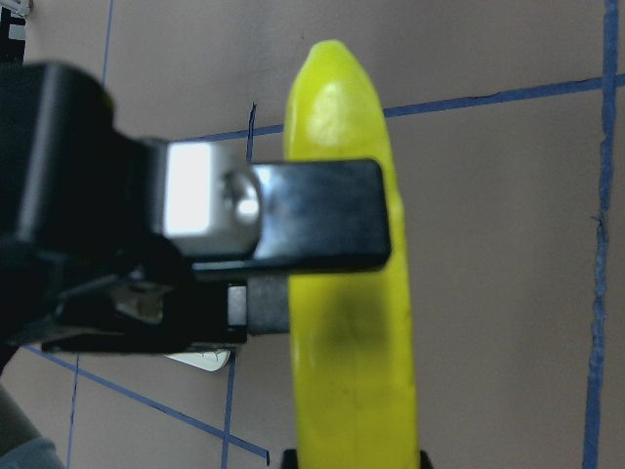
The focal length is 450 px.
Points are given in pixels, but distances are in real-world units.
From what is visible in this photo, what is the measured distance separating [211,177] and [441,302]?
37.4 centimetres

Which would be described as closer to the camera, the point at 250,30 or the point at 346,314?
the point at 346,314

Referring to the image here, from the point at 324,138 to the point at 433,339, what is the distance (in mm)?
347

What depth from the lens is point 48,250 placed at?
0.072 m

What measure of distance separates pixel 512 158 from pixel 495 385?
198 mm

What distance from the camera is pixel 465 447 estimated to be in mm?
401

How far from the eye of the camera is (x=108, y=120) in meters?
0.079

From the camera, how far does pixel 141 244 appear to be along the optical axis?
3.38 inches

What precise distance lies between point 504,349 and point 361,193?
350 millimetres

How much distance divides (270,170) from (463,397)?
0.378m

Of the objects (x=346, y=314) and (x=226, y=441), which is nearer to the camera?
(x=346, y=314)

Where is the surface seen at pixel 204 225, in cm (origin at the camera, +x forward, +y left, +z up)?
(8.4, 2.0, 0.1)

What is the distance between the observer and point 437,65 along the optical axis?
1.464 ft

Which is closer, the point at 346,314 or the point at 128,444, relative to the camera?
the point at 346,314

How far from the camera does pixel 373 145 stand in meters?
0.125

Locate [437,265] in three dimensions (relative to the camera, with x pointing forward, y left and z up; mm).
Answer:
(431, -118, -31)

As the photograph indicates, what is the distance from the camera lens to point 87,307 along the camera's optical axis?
0.108 m

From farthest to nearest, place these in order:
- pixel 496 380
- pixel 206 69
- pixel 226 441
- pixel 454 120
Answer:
pixel 206 69 → pixel 226 441 → pixel 454 120 → pixel 496 380

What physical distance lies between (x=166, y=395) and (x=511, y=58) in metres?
0.612

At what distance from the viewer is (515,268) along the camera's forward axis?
1.274ft

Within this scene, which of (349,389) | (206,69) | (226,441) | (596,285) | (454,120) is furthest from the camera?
(206,69)

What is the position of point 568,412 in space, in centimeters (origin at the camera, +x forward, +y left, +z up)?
(35.6, -20.2, -14.2)

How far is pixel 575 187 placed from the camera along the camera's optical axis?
1.199ft
